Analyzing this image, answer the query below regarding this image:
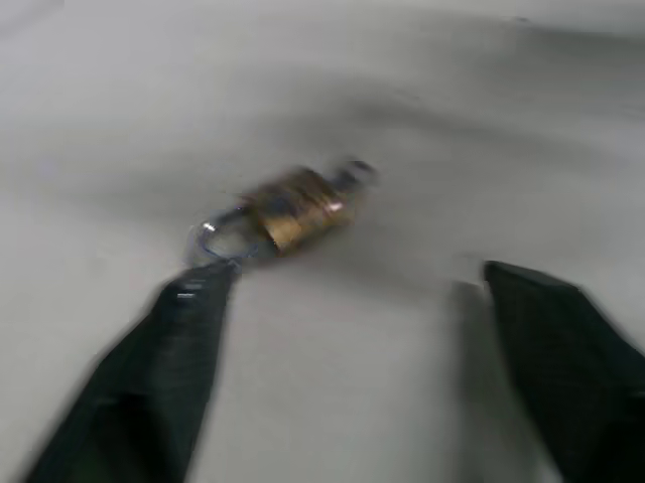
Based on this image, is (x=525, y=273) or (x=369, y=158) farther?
(x=369, y=158)

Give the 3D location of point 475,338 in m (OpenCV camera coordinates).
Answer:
(0.036, 0.023, 0.094)

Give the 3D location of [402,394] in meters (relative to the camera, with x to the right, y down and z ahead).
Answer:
(0.017, 0.033, 0.087)

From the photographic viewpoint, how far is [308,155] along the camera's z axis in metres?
0.13

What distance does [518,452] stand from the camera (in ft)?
0.25

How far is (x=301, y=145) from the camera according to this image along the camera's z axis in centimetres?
13.5

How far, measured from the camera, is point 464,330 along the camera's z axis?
3.75 inches

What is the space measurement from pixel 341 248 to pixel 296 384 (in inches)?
1.53

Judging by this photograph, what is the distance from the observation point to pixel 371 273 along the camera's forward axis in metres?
0.11

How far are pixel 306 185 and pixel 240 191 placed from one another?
2.4 centimetres

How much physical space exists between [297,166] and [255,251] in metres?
0.04

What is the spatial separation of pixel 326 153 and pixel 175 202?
0.05 metres

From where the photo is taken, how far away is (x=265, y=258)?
0.11m

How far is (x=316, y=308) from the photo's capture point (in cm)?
10.0

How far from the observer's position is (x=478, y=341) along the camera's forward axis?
93 mm

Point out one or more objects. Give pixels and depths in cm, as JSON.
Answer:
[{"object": "padlock", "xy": [299, 206], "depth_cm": 10.6}]
